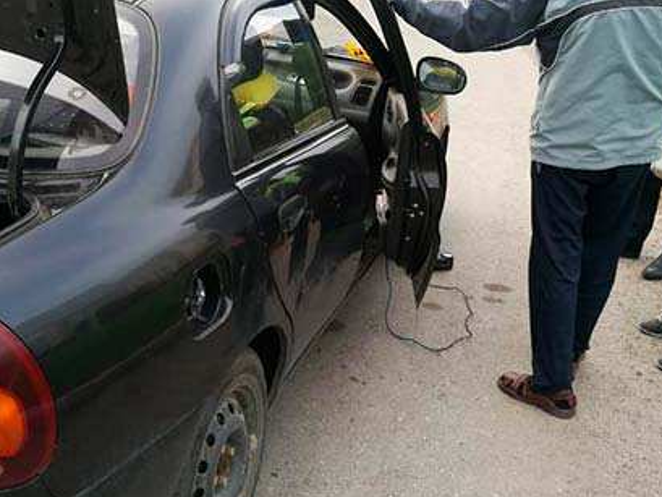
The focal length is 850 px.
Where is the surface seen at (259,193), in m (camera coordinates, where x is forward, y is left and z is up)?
(2.34, 0.20, 0.15)

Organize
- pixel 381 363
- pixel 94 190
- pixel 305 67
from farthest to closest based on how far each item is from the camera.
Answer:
pixel 381 363
pixel 305 67
pixel 94 190

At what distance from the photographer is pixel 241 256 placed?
2185 millimetres

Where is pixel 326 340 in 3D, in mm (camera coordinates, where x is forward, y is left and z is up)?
(3848, 24, -411)

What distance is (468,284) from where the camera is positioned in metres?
4.69

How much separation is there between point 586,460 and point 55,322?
2.30m

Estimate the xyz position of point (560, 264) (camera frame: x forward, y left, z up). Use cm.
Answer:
(331, -88, -6)

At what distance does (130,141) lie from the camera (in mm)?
2001

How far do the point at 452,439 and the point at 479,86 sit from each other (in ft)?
25.8

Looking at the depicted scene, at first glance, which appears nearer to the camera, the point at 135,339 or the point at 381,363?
the point at 135,339

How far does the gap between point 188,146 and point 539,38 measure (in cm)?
164

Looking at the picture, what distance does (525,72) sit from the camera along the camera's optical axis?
12053mm

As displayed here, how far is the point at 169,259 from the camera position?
1.87m

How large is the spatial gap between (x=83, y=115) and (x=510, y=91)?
29.0ft

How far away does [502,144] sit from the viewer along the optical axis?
766 cm

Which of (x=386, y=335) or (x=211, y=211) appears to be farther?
(x=386, y=335)

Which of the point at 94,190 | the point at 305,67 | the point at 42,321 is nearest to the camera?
the point at 42,321

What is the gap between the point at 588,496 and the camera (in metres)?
3.03

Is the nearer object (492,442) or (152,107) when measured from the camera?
(152,107)

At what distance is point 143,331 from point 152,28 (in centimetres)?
89

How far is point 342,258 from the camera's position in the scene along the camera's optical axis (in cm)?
308

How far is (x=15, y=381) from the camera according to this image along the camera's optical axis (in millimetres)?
1520

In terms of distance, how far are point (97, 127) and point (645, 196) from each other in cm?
387
